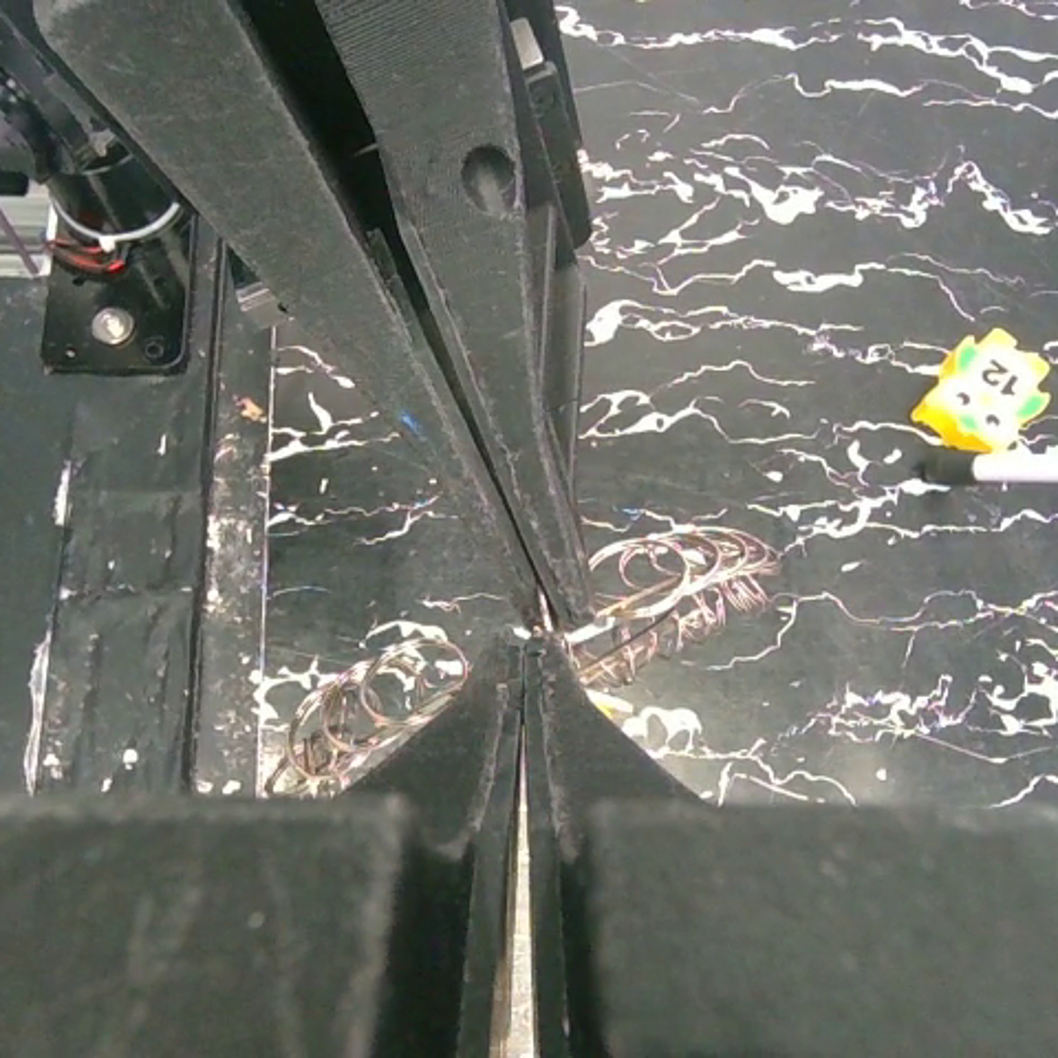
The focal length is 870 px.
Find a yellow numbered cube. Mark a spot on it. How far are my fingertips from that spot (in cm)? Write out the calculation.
Where the fingertips would meet: at (525, 653), depth ≈ 14.9 cm
Yellow numbered cube: at (986, 395), depth ≈ 45.6 cm
Ahead = object depth − fingertip depth = 45.6 − 14.9 = 30.7 cm
Right of the fingertips ≈ 24.1 cm
Down from the fingertips ≈ -9.5 cm
Total distance = √(ahead² + right² + down²) = √(30.7² + 24.1² + (-9.5)²) = 40.2 cm
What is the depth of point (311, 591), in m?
0.409
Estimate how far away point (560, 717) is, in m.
0.103
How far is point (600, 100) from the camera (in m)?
0.511
